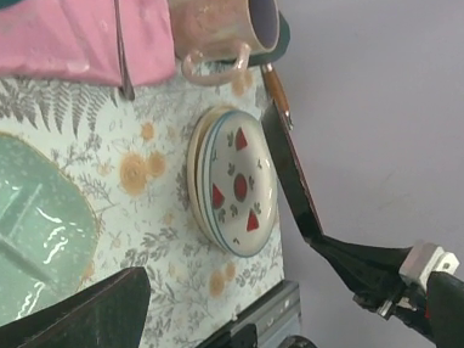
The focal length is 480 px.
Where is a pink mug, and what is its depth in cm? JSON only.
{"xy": [225, 20], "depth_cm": 53.0}
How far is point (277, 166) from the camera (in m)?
0.555
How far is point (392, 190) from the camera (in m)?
0.828
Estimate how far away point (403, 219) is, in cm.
83.1
